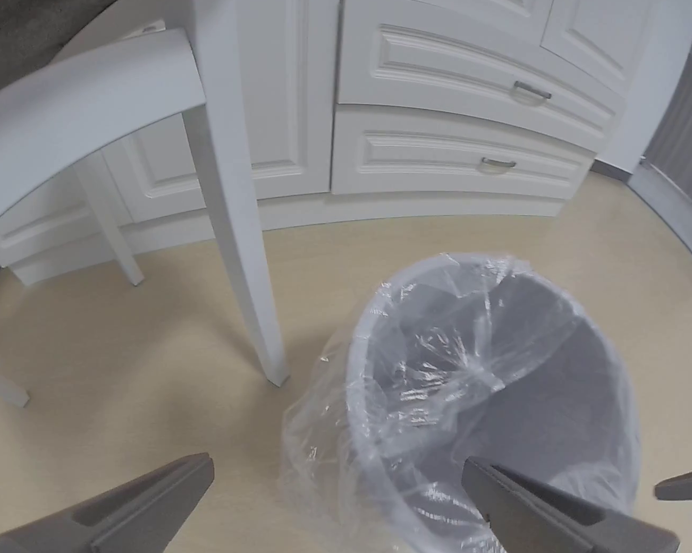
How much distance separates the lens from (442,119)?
1.621ft

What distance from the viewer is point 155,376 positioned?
0.349m

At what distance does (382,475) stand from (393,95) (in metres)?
0.523

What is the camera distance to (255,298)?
0.225 m

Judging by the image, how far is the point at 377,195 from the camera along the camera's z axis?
61.0 cm

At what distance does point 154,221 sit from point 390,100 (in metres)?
0.497

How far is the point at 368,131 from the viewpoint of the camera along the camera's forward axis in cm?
48.6

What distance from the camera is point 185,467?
0.067 meters

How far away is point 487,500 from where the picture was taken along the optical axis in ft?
0.195

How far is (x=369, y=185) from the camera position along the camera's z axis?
573 millimetres

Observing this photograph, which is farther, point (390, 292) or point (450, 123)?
point (450, 123)

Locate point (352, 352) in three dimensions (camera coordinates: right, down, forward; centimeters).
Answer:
(0.4, 4.2, 14.9)

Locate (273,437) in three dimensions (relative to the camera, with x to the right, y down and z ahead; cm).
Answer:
(-9.5, 20.8, 31.2)

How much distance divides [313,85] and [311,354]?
42.6 cm

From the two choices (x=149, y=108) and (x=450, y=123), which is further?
(x=450, y=123)

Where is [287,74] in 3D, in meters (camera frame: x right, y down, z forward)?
(-0.085, -0.316, 0.381)

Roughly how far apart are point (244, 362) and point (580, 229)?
3.653 ft

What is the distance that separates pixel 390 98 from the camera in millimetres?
439

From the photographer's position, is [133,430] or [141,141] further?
[141,141]

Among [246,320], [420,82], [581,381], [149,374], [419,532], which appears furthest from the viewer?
[420,82]

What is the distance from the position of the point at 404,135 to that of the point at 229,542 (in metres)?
0.697

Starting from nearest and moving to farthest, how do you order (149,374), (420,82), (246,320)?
1. (246,320)
2. (149,374)
3. (420,82)

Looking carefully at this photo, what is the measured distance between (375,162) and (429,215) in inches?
9.06
